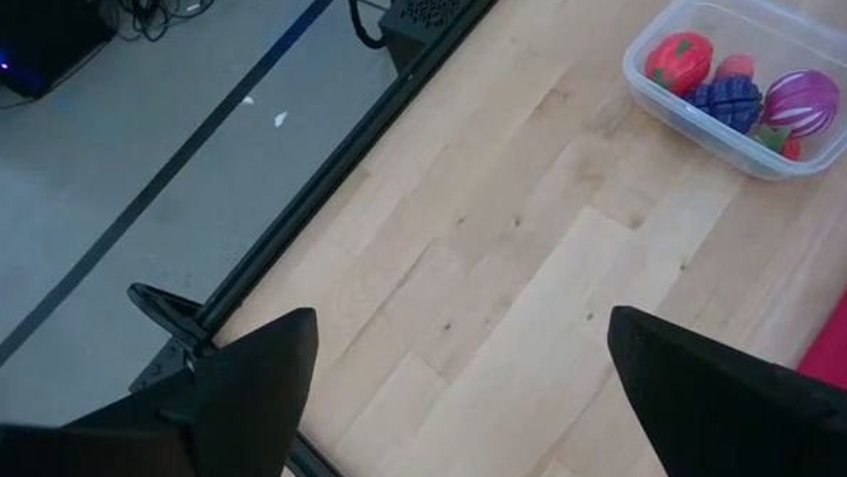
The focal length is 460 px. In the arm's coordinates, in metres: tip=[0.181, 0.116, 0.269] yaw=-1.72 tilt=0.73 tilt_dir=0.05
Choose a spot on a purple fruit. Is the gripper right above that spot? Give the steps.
Purple fruit: pixel (805, 92)
Spot straight below the gripper: (501, 399)
Offset right in the image ~ 0.246 m
Offset up in the image ~ 0.216 m
Image right, in the arm's axes = (cos(yaw), sin(yaw)) = (cos(-1.72), sin(-1.72)) = (-0.149, -0.989)
Image up, in the arm's axes = (-sin(yaw), cos(yaw)) = (0.989, -0.149)
Move = offset right * image right + offset up * image up = 0.246 * (-0.149, -0.989) + 0.216 * (0.989, -0.149) = (0.177, -0.275) m
New position = tip + move = (0.181, 0.116) + (0.177, -0.275) = (0.358, -0.159) m
Length of the move = sqrt(0.177**2 + (-0.275)**2) = 0.327 m
Lined up (within 0.02 m)? 0.327 >= 0.02, so no
